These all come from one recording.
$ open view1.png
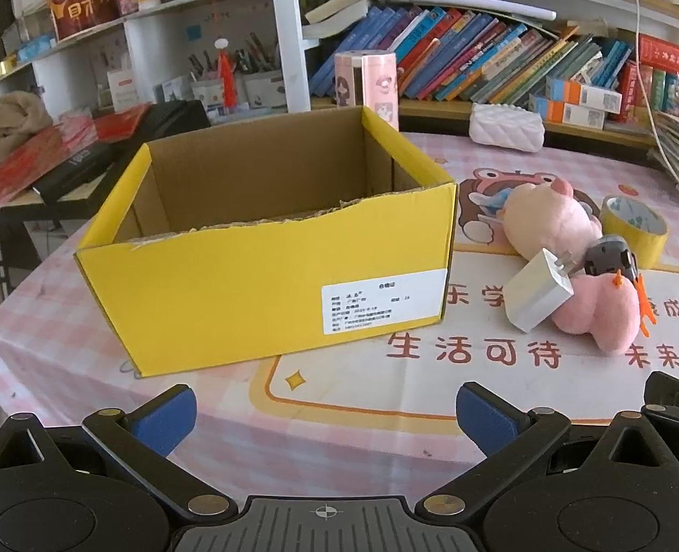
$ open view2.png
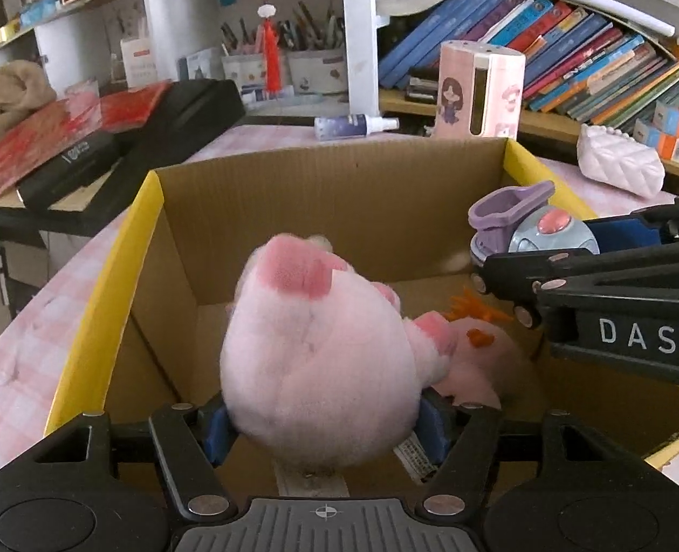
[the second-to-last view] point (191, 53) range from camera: 93.3cm
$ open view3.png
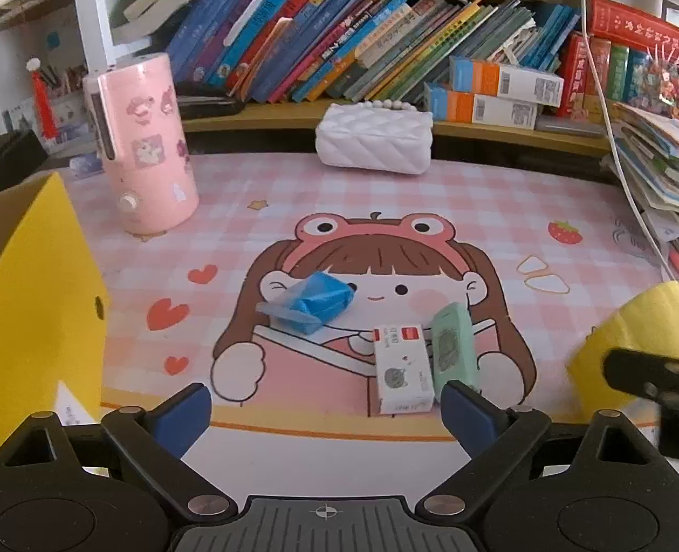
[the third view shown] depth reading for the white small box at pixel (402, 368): 21.8cm
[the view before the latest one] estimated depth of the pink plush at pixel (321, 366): 10.5cm
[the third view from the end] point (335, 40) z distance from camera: 69.6cm
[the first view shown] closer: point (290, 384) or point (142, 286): point (142, 286)
